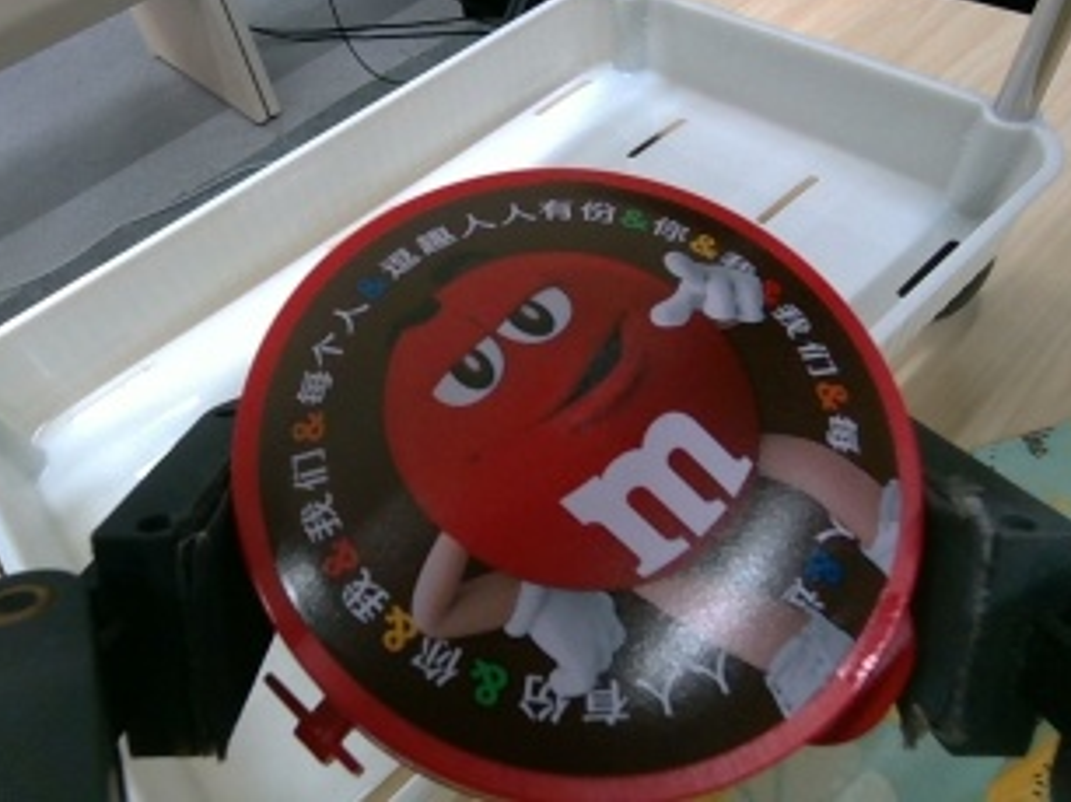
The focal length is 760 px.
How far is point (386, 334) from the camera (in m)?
0.08
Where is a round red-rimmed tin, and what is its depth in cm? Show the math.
Location: (470, 408)
Edge pixels: (236, 483), (918, 483)
Size in pixels = 918 - 236 = 682 px
Real size: about 6.7 cm
Depth = focal length * real size / size in pixels = 760 * 6.7 / 682 = 7.5 cm
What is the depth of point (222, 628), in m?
0.07
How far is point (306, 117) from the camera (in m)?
1.65
